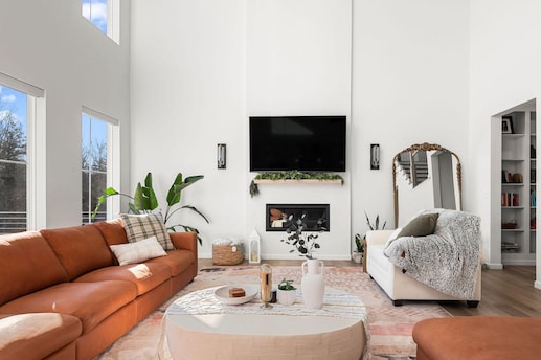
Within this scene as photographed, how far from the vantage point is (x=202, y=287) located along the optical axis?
3782 mm

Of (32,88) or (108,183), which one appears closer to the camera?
(32,88)

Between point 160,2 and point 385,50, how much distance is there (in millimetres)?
3704

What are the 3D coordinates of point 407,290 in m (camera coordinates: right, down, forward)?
(1.26, 1.02, 3.02)

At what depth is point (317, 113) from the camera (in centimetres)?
540

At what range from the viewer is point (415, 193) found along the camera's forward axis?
5201 millimetres

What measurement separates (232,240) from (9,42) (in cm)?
342

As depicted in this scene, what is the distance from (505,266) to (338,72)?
12.5ft

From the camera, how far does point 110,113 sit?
5255mm

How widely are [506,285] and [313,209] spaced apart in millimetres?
2711

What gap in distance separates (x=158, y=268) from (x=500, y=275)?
4.08 meters

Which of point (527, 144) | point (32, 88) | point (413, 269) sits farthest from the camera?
point (527, 144)

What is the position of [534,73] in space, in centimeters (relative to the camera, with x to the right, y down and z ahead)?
(307, -124, 383)

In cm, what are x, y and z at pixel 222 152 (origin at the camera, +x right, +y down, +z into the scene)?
(-75, -43, 556)

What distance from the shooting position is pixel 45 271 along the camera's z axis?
249cm

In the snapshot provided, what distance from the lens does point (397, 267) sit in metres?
3.04

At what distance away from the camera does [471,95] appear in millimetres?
5205

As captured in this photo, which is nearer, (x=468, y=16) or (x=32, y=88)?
(x=32, y=88)

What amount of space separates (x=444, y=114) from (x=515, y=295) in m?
2.99

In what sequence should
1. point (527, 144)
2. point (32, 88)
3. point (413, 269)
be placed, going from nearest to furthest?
point (413, 269) → point (32, 88) → point (527, 144)

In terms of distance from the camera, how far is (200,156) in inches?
223

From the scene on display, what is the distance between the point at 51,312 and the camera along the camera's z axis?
198 centimetres

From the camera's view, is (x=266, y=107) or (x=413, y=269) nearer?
(x=413, y=269)
